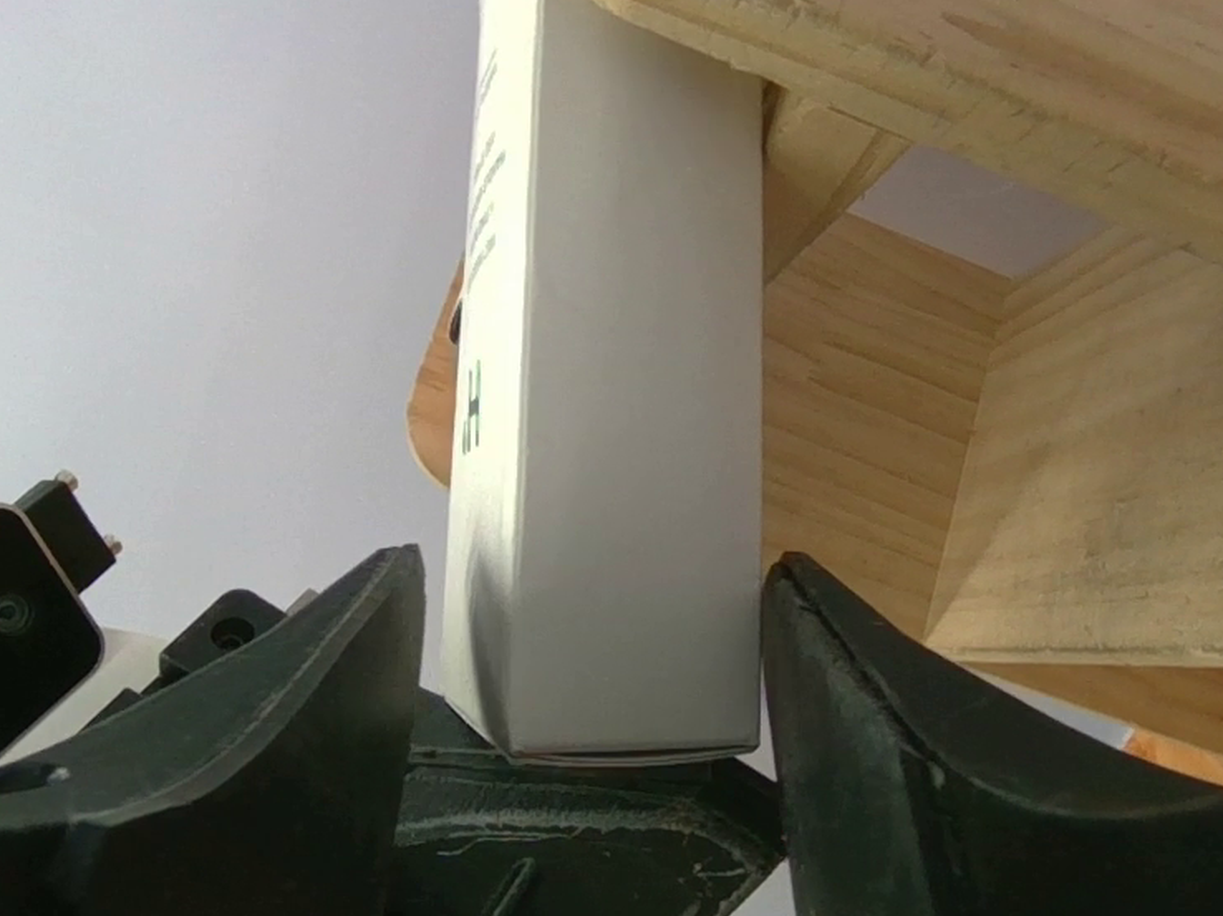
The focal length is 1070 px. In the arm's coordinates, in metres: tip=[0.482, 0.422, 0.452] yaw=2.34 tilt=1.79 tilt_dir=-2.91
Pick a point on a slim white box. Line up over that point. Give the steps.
Slim white box: pixel (605, 517)
Spot straight below the gripper: (583, 564)
Offset right in the picture ≈ 0.012 m
Offset up in the picture ≈ -0.013 m, after correcting for the viewing angle (in raw pixels, the point is above the landing spot)
Picture right, in the arm's axes = (cos(yaw), sin(yaw)) = (cos(2.34), sin(2.34)) = (-0.696, 0.718)
Picture up, in the arm's axes = (-sin(yaw), cos(yaw)) = (-0.718, -0.696)
Move = offset right × picture right + offset up × picture up = 0.012 × (-0.696, 0.718) + (-0.013) × (-0.718, -0.696) = (0.001, 0.018) m
Goal = tip + move = (0.482, 0.422) + (0.001, 0.018) = (0.483, 0.440) m
Distance to move = √(0.001² + 0.018²) = 0.018 m
Lined up before moving (within 0.02 m)? 0.018 < 0.02, so yes
